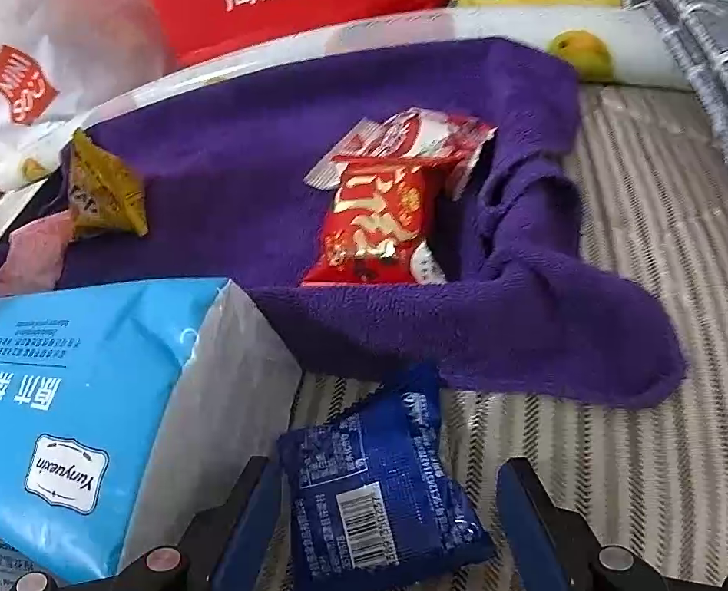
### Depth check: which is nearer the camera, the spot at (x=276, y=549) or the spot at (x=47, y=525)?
spot at (x=47, y=525)

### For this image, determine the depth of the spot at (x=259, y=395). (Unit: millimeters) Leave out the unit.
132

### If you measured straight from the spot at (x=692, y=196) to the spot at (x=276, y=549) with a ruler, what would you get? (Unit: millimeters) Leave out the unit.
223

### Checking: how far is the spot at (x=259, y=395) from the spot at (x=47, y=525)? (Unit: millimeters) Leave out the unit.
71

